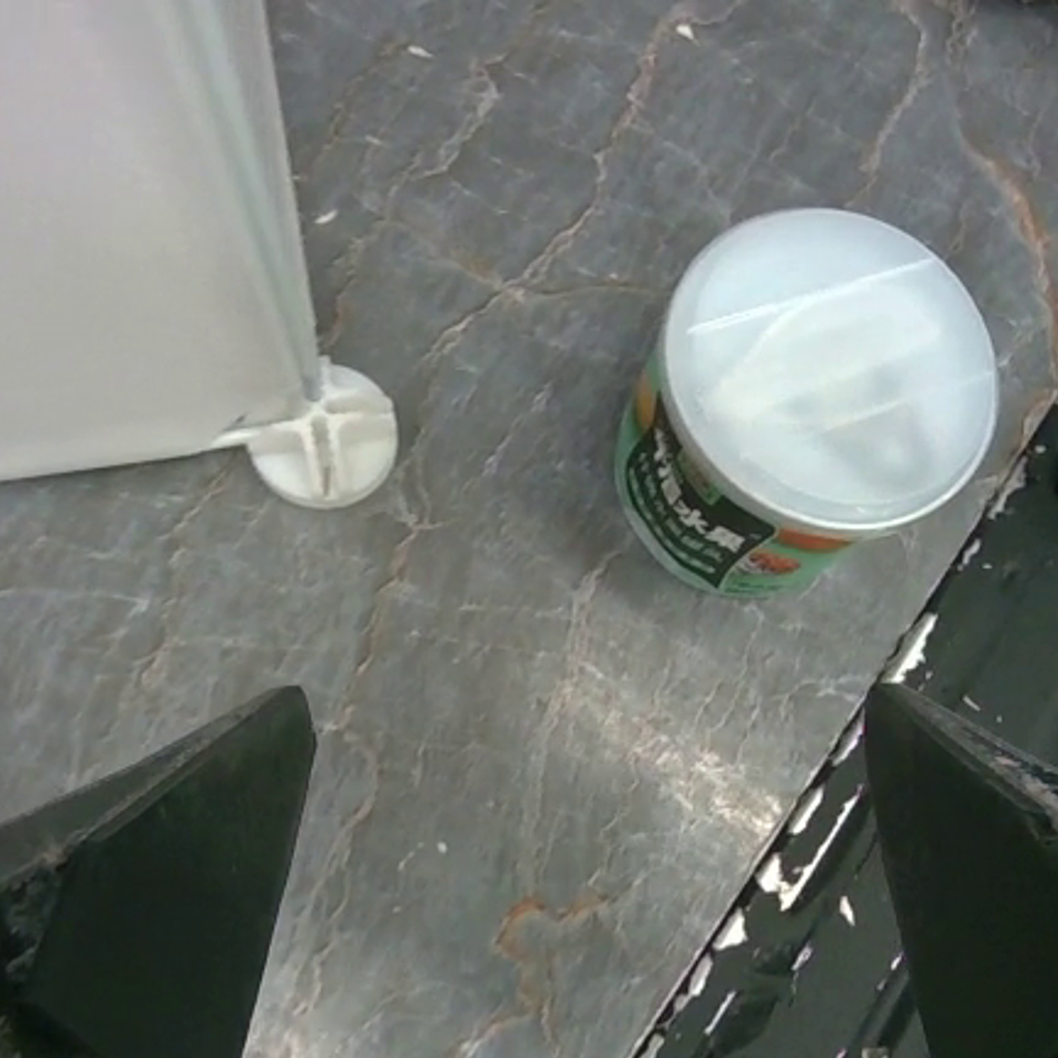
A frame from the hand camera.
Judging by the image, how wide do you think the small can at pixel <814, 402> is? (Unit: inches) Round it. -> 3 inches
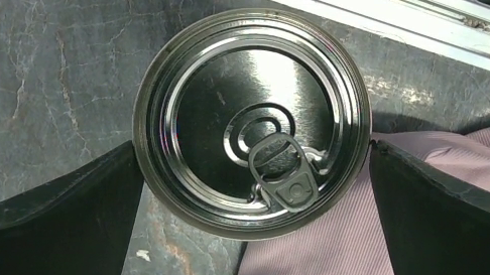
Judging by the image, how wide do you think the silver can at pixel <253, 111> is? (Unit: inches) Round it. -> 3 inches
